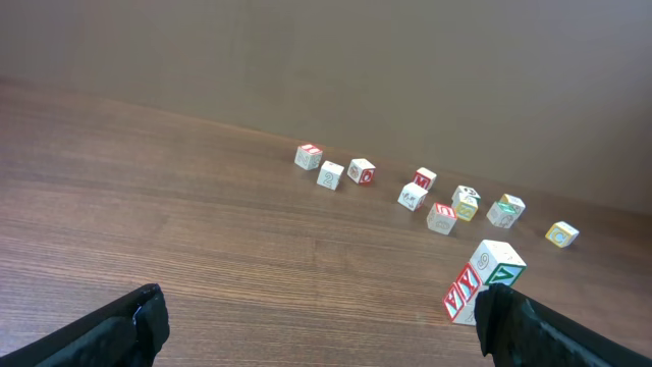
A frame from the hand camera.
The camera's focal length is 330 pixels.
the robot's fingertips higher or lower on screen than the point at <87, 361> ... higher
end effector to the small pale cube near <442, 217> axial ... 32.7cm
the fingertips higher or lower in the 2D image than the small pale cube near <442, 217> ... lower
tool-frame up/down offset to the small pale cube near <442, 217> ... down: 17.5cm
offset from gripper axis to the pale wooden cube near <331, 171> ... right: 0.7cm, then down: 12.6cm
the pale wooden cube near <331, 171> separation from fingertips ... 39.6cm
